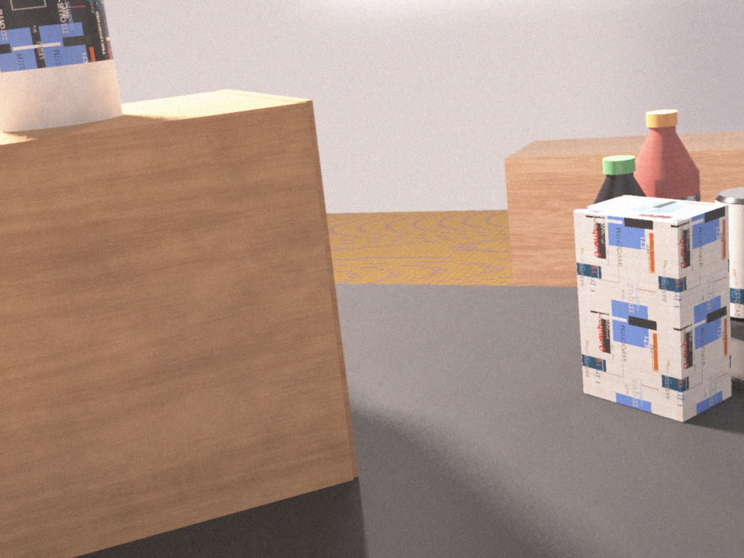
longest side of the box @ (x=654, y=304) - 171 millimeters.
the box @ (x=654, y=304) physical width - 116 millimeters.
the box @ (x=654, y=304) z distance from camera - 745 millimeters.
